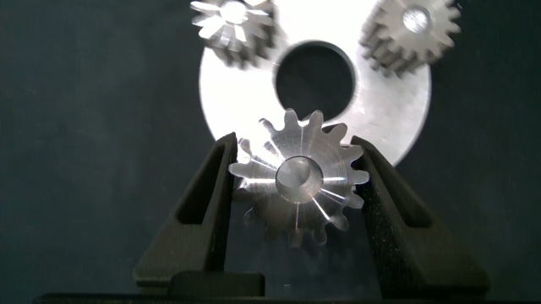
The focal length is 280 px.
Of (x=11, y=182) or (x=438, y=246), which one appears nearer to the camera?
(x=438, y=246)

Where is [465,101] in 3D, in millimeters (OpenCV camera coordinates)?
(125, -32, 174)

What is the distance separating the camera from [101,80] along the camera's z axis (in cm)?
17.6

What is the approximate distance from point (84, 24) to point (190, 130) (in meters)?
0.100

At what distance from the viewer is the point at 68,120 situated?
0.575ft

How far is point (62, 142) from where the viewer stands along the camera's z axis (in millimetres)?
175

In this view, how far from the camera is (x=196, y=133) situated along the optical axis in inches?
6.88

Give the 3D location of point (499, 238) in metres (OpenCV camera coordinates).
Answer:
(0.145, 0.055, 0.172)

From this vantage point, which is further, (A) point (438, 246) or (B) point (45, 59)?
(B) point (45, 59)

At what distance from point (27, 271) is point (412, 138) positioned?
9.95 inches

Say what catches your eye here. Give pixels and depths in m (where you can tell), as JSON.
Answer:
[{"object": "round silver plate", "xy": [406, 100], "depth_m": 0.165}, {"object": "larger gear", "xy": [297, 179]}]

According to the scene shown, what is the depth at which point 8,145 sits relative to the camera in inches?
6.90

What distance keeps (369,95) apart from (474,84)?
2.82 inches

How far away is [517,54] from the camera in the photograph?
17.4 cm

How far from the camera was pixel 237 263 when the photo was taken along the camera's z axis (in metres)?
0.173

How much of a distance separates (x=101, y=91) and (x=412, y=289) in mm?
195

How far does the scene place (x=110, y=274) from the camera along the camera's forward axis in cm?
17.0

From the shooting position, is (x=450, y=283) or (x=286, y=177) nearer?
(x=450, y=283)
